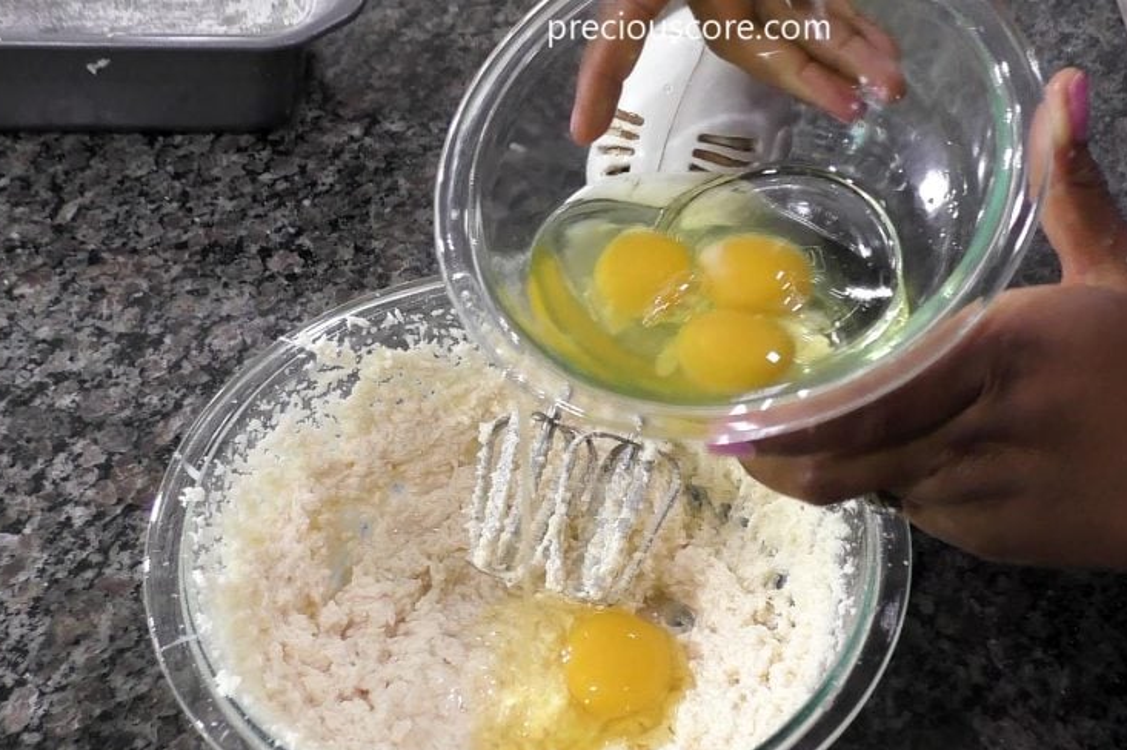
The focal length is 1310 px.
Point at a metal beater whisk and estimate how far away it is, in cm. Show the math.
Pixel: (569, 504)
Endpoints: (475, 491), (666, 518)
Size in pixels = √((666 - 475)² + (518 - 491)²) = 193 px
Real size ≈ 7.2 cm
Depth = focal length × real size / size in pixels = 1310 × 7.2 / 193 = 48.9 cm
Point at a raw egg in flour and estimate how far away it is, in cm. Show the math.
Pixel: (577, 683)
Endpoints: (480, 693), (686, 675)
Size in pixels = √((686 - 480)² + (693 - 675)²) = 207 px
Real size ≈ 7.5 cm
Depth = focal length × real size / size in pixels = 1310 × 7.5 / 207 = 47.5 cm
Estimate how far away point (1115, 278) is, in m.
0.415
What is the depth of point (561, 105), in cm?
44.0
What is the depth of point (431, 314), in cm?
51.9
